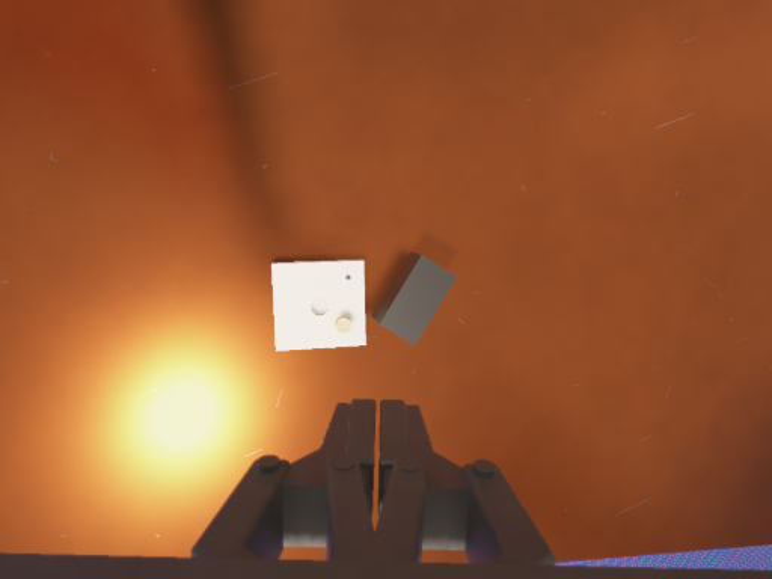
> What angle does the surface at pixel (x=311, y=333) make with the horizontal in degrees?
0°
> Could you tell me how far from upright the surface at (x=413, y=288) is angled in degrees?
89°
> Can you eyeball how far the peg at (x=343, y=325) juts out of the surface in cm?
1 centimeter
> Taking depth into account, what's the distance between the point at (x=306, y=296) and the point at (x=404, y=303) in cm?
8 centimeters
